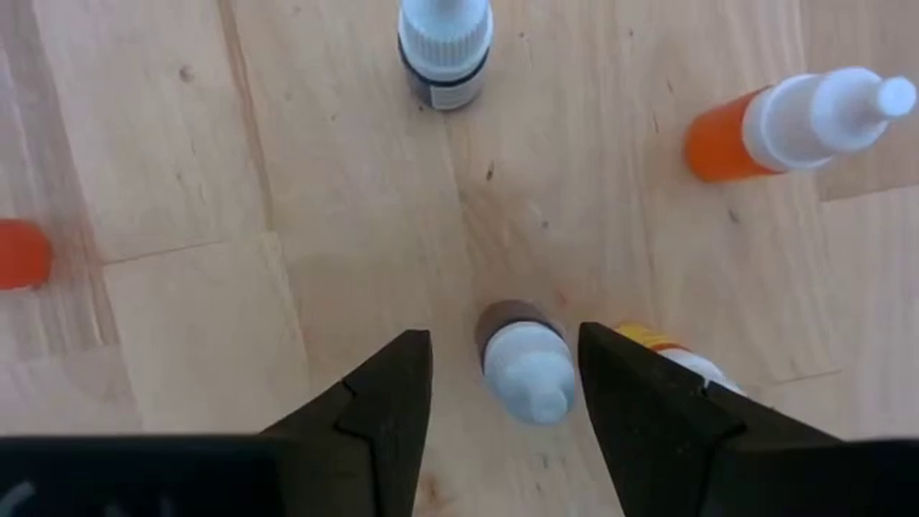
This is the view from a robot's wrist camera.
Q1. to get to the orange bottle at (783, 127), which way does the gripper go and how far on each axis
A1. 0.05 m right, then 0.05 m up, then 0.01 m back.

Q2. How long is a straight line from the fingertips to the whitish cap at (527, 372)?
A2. 0.02 m.

